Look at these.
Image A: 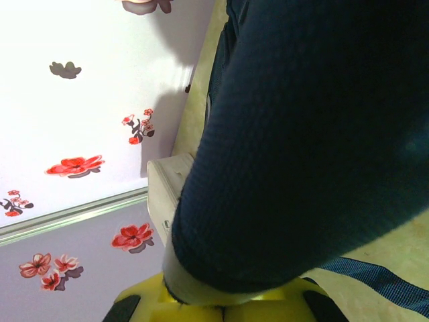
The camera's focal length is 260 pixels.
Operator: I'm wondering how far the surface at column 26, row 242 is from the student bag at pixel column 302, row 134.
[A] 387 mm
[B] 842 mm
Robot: B
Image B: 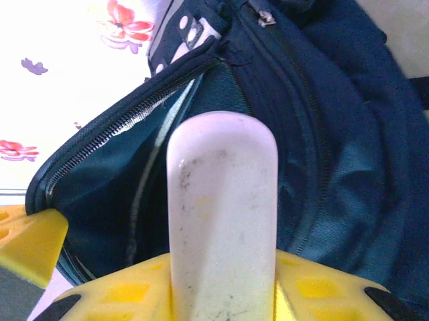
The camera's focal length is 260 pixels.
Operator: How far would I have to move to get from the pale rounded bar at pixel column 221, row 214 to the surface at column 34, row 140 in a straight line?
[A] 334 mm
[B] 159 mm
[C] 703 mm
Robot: C
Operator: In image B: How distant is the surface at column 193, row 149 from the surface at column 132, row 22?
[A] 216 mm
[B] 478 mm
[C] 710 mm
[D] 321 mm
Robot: B
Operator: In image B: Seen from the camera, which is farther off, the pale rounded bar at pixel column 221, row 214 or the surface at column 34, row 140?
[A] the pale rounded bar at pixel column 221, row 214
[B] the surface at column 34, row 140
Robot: B
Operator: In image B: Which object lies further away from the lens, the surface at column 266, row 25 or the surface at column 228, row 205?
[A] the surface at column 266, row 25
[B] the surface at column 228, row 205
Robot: A
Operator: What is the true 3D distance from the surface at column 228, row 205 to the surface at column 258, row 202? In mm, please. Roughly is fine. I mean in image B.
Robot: 8 mm
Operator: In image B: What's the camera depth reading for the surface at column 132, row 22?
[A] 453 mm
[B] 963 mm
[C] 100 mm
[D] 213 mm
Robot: A
